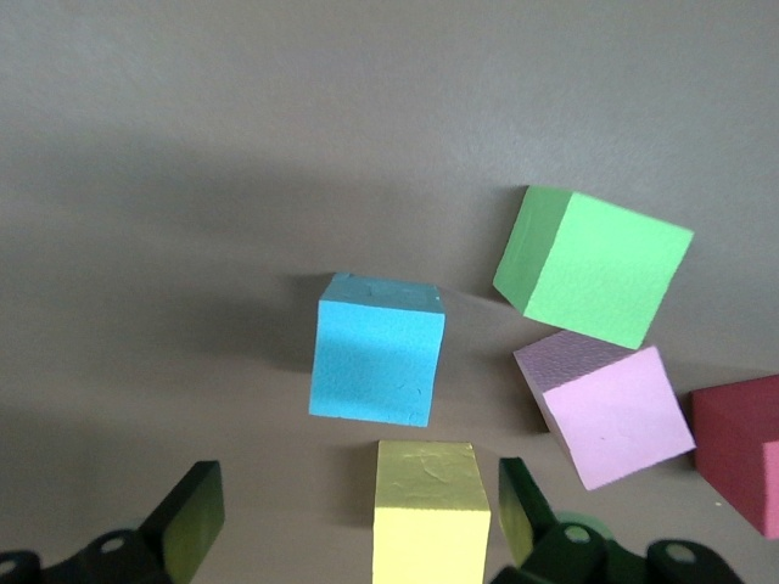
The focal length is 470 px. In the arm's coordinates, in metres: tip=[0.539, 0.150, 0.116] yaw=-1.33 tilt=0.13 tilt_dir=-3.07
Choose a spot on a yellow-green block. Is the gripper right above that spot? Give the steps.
Yellow-green block: at (431, 517)
Going straight down, the gripper lands at: (370, 392)
Gap right in the picture ~ 0.029 m
Gap up in the picture ~ -0.073 m
Picture right, in the arm's axes = (cos(yaw), sin(yaw)) = (cos(-1.33), sin(-1.33)) = (0.238, -0.971)
Picture up, in the arm's axes = (-sin(yaw), cos(yaw)) = (0.971, 0.238)
Move = gap right * picture right + gap up * picture up = 0.029 * (0.238, -0.971) + (-0.073) * (0.971, 0.238) = (-0.064, -0.046) m
New position = tip + move = (0.539, 0.150) + (-0.064, -0.046) = (0.475, 0.104) m
Distance to move = sqrt((-0.064)**2 + (-0.046)**2) = 0.079 m
Lined up (within 0.02 m)? 0.079 >= 0.02, so no
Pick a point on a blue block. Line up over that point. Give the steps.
Blue block: at (380, 327)
Going straight down, the gripper lands at: (370, 392)
Gap right in the picture ~ 0.006 m
Gap up in the picture ~ 0.033 m
Picture right, in the arm's axes = (cos(yaw), sin(yaw)) = (cos(-1.33), sin(-1.33)) = (0.238, -0.971)
Picture up, in the arm's axes = (-sin(yaw), cos(yaw)) = (0.971, 0.238)
Move = gap right * picture right + gap up * picture up = 0.006 * (0.238, -0.971) + 0.033 * (0.971, 0.238) = (0.033, 0.002) m
New position = tip + move = (0.539, 0.150) + (0.033, 0.002) = (0.572, 0.152) m
Distance to move = sqrt(0.033**2 + 0.002**2) = 0.033 m
Lined up before moving (within 0.02 m)? 0.033 >= 0.02, so no
